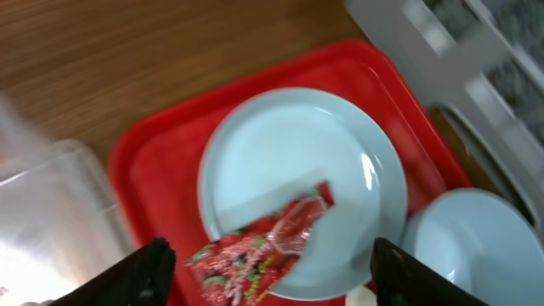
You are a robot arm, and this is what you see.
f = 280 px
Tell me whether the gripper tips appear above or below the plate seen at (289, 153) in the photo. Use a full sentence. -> In the photo, the gripper tips are below the plate seen at (289, 153).
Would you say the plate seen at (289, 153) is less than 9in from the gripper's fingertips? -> yes
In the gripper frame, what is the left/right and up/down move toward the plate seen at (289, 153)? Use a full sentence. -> The sideways and vertical offset from the gripper's axis to the plate seen at (289, 153) is 0.7in to the right and 1.8in down.
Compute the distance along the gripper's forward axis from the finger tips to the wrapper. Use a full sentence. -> The fingertips would come level with the wrapper after a forward move of 3.7in.
